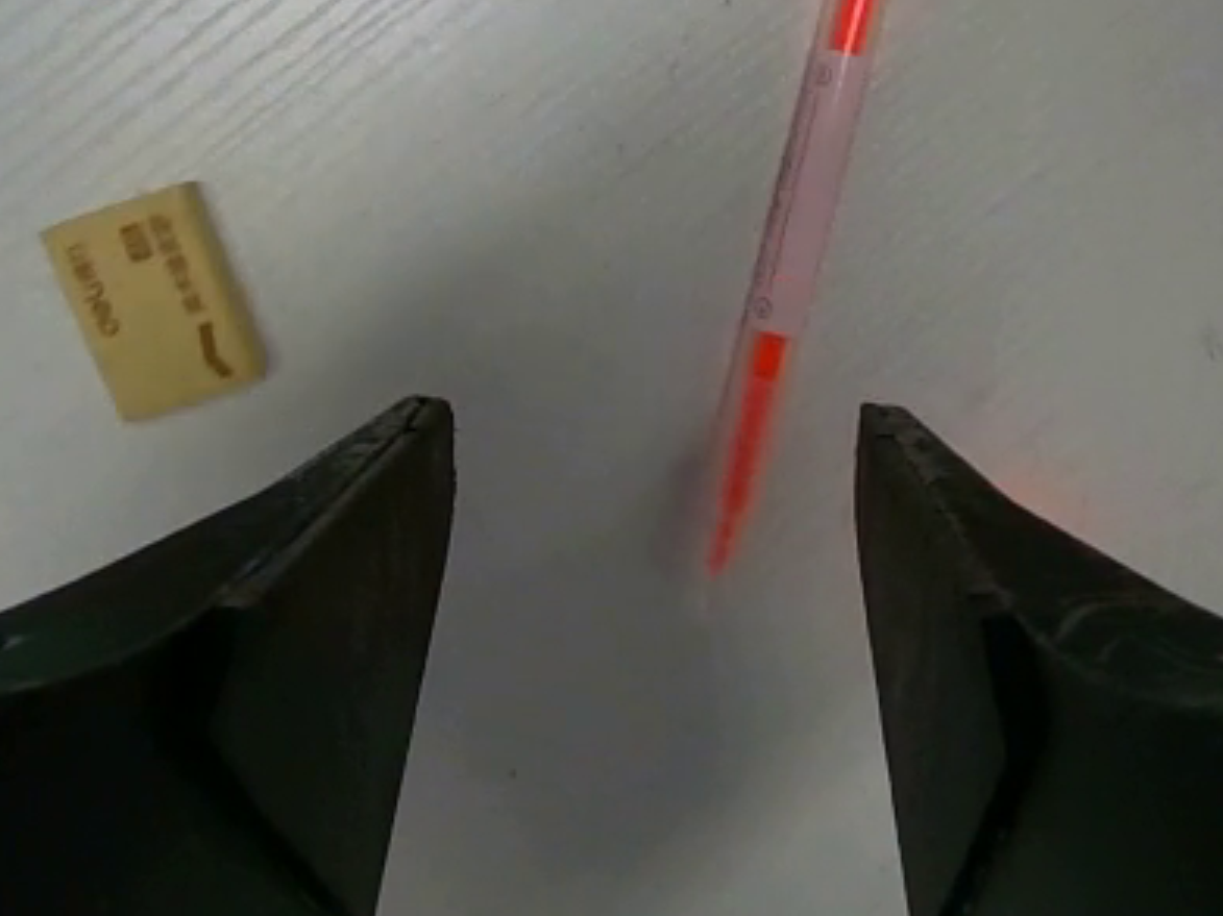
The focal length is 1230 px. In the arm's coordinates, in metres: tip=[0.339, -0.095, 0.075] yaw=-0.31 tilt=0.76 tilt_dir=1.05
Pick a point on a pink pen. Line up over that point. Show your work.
Pink pen: pixel (836, 70)
Where the gripper would land: (593, 337)
Offset right in the picture ≈ 0.042 m
Offset up in the picture ≈ 0.046 m
Picture right, in the arm's axes = (cos(yaw), sin(yaw)) = (cos(-0.31), sin(-0.31)) = (0.952, -0.305)
Picture up, in the arm's axes = (-sin(yaw), cos(yaw)) = (0.305, 0.952)
Move = offset right × picture right + offset up × picture up = 0.042 × (0.952, -0.305) + 0.046 × (0.305, 0.952) = (0.054, 0.031) m
Goal = tip + move = (0.339, -0.095) + (0.054, 0.031) = (0.393, -0.064) m
Distance to move = √(0.054² + 0.031²) = 0.062 m
Lined up before the move (within 0.02 m)? 0.062 ≥ 0.02, so no
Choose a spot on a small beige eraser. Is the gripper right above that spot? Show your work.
Small beige eraser: pixel (142, 267)
Where the gripper would land: (593, 337)
Offset right in the picture ≈ -0.069 m
Offset up in the picture ≈ 0.016 m
Picture right, in the arm's axes = (cos(yaw), sin(yaw)) = (cos(-0.31), sin(-0.31)) = (0.952, -0.305)
Picture up, in the arm's axes = (-sin(yaw), cos(yaw)) = (0.305, 0.952)
Move = offset right × picture right + offset up × picture up = -0.069 × (0.952, -0.305) + 0.016 × (0.305, 0.952) = (-0.061, 0.036) m
Goal = tip + move = (0.339, -0.095) + (-0.061, 0.036) = (0.278, -0.059) m
Distance to move = √((-0.061)² + 0.036²) = 0.071 m
Lined up (within 0.02 m)? 0.071 ≥ 0.02, so no
